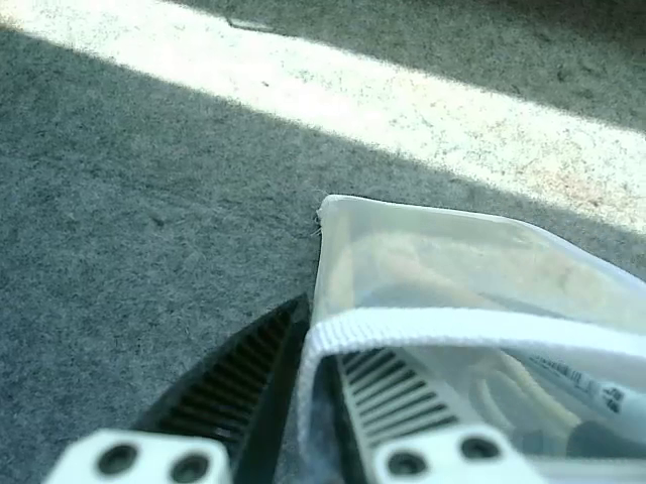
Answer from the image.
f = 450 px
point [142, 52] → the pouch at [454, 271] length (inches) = 9.5
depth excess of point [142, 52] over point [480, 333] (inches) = 7.7
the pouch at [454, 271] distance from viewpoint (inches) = 10.4
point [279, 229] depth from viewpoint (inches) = 11.2
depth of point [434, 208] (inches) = 11.3
